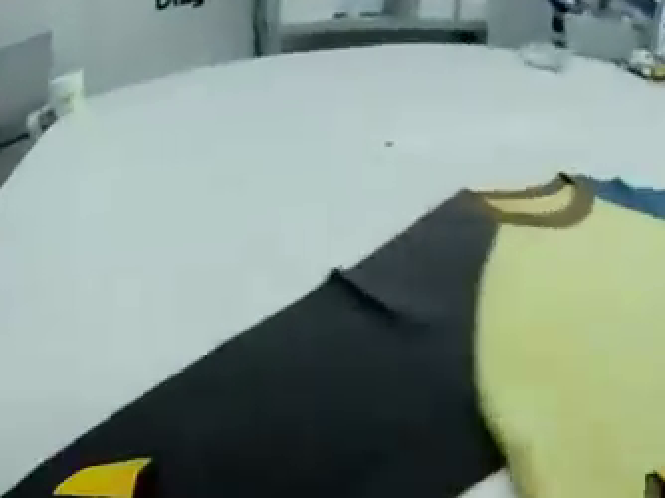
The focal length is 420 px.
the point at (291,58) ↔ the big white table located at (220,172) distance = 55.8cm
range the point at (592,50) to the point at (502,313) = 147.6cm
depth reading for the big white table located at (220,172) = 39.3cm
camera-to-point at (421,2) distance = 201.9cm
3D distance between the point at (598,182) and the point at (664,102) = 71.9cm
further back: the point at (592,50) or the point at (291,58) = The point at (592,50)
